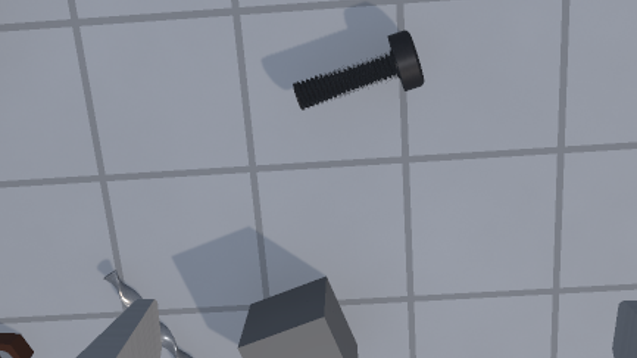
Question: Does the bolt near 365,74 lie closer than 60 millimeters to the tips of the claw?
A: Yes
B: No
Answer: B

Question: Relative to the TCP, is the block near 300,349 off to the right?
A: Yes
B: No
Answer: B

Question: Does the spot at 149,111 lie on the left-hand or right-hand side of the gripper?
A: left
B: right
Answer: A

